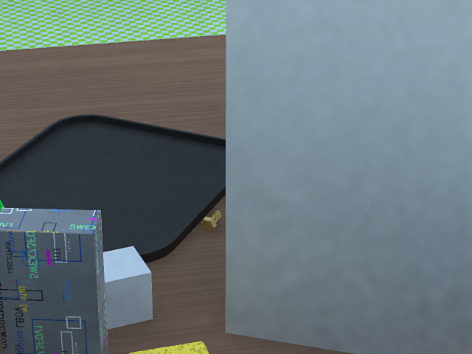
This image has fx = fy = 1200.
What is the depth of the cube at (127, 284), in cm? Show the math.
Physical size ≈ 7.6 cm
Edges: (126, 248), (130, 324)
Size in pixels = √((130 − 126)² + (324 − 248)²) = 76 px
Depth = focal length × physical size ÷ size in pixels = 1200 × 7.6 ÷ 76 = 120.0 cm
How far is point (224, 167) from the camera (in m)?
1.48
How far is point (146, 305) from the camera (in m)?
1.18
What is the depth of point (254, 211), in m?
1.10
